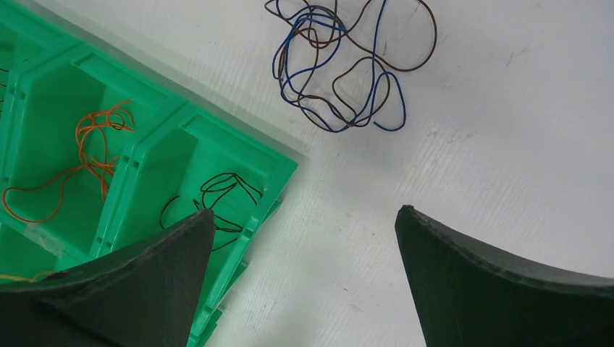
Input: the camera and pixel (176, 35) less than 20 centimeters apart? Answer in JSON.
Output: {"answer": false}
Input: How far from the camera would you say pixel (536, 207) is? In centimetres, please. Answer in JSON.
Output: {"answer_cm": 27.5}
Input: What's the camera's distance to pixel (482, 187)? In centimetres, please. Answer in JSON.
Output: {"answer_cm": 28.1}
Input: How far does pixel (282, 91) lie from the point of view of this shot? In centimetres, please. Answer in JSON.
Output: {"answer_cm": 29.8}
Input: How far does pixel (131, 44) lie from the point of view of this shot? In centimetres, please. Answer in JSON.
Output: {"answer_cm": 32.3}
Input: Is pixel (477, 16) in excess of 50 centimeters from the lens? Answer in JSON.
Output: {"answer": false}
